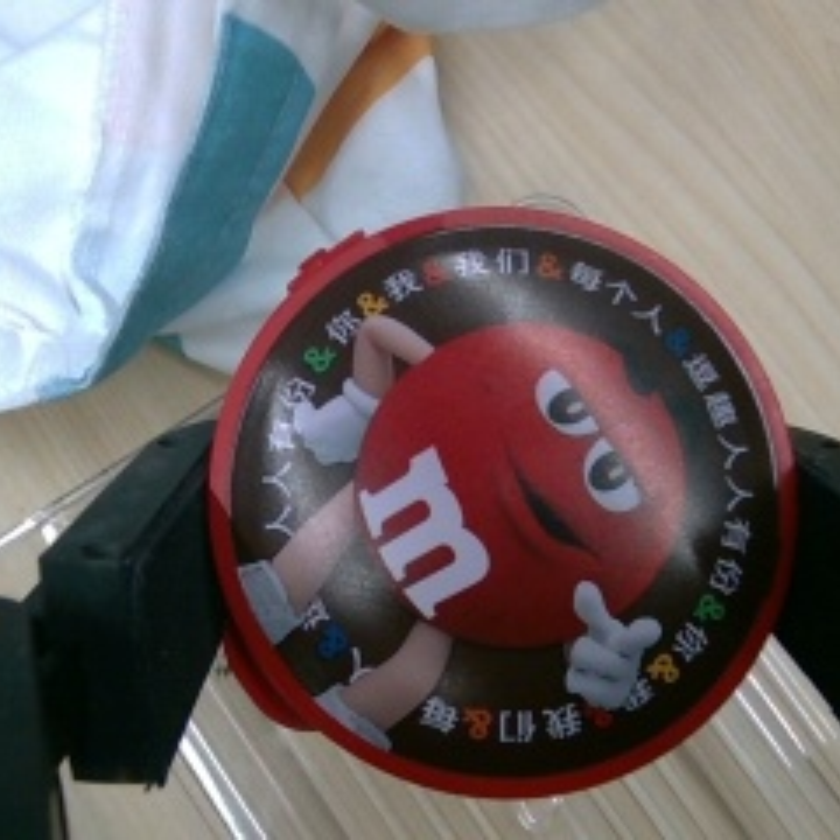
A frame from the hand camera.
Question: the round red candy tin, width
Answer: 6.1 cm

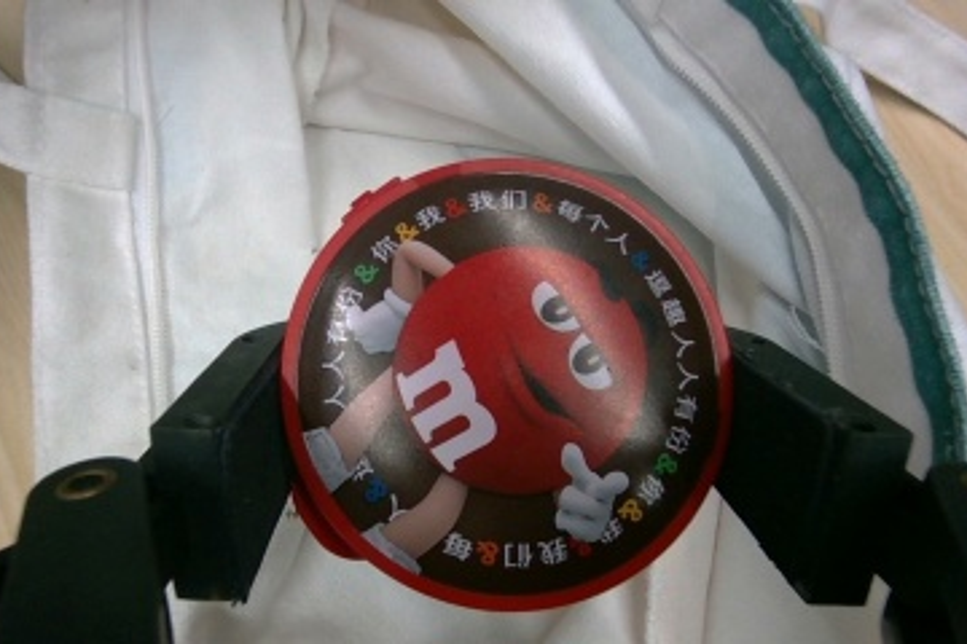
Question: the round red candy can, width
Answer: 6.2 cm

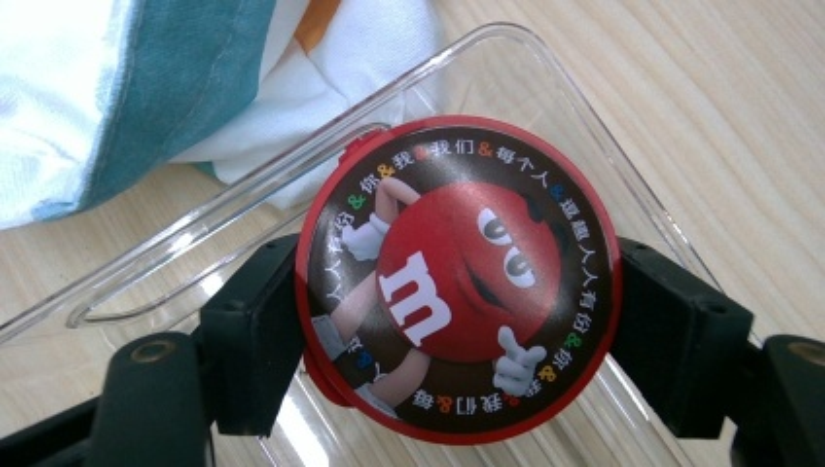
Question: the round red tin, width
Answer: 5.9 cm

